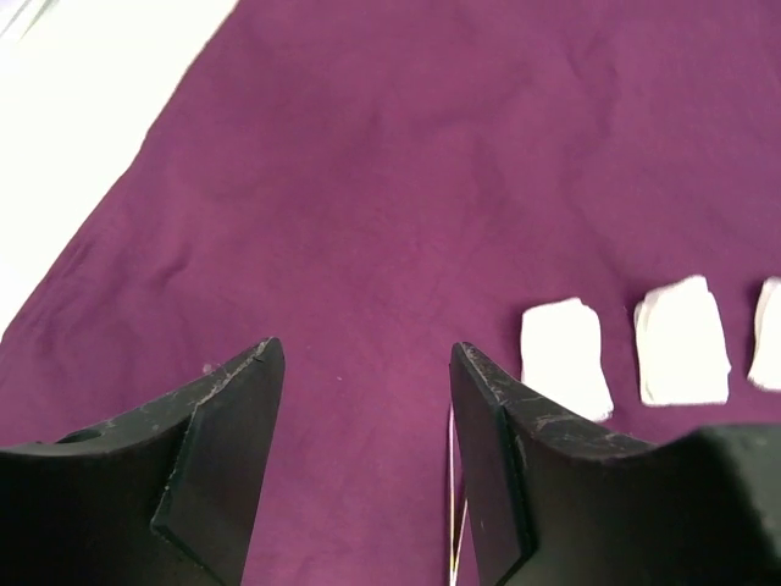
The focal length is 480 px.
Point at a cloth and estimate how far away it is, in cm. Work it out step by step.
Pixel: (364, 182)
Edge pixels: (33, 293), (757, 293)
Apparent span = 757 - 33 = 724 px
Physical span ≈ 44.0 cm
Distance from the camera = focal length · physical span / apparent span = 480 · 44.0 / 724 = 29.2 cm
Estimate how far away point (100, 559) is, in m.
0.060
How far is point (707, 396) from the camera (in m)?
0.295
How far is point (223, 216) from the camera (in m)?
0.268
